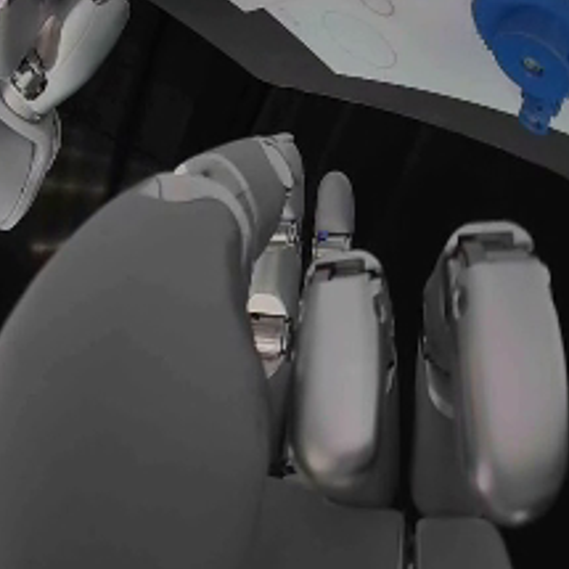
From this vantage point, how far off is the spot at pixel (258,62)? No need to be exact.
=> 20 inches.
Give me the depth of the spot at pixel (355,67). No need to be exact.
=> 12 inches.
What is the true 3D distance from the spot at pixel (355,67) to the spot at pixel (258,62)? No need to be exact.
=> 10 inches.
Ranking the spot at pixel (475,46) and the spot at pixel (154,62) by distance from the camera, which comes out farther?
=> The spot at pixel (154,62).
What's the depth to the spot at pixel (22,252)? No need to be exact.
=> 36 inches.
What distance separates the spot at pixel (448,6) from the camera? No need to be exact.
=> 6 inches.
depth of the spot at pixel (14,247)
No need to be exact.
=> 35 inches.
